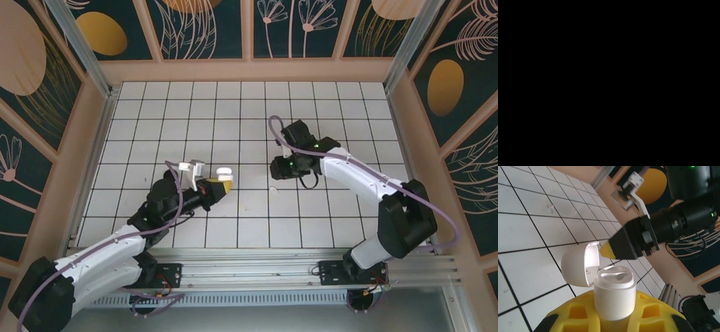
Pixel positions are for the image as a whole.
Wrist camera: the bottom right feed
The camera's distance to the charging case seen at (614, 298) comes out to 5.9 cm.
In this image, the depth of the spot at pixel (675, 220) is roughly 22.1 cm.
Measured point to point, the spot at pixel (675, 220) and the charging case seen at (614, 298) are 20.5 cm apart.
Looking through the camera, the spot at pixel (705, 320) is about 34.4 cm away.
